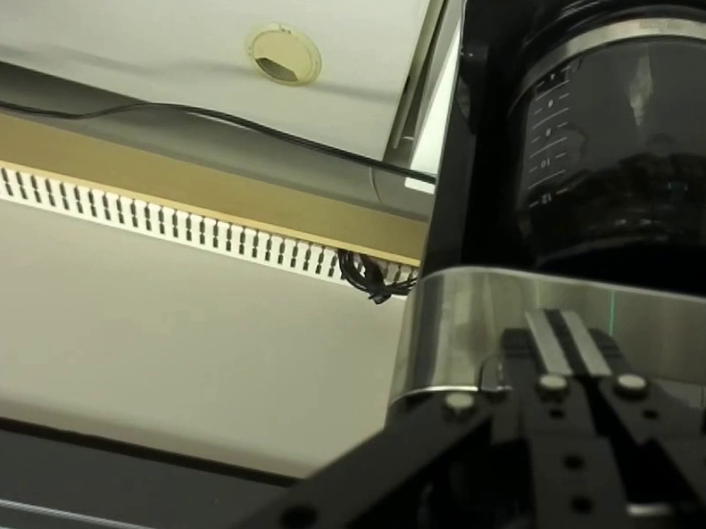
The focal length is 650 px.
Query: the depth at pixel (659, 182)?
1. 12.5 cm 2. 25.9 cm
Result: 2
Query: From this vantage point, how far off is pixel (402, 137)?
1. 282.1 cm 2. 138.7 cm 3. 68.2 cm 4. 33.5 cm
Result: 3
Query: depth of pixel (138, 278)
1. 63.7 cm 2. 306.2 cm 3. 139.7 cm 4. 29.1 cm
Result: 1
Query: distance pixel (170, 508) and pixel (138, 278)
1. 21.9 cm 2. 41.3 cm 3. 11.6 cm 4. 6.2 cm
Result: 1
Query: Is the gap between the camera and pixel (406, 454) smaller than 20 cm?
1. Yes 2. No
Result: 1
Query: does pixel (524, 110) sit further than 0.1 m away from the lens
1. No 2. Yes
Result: 2
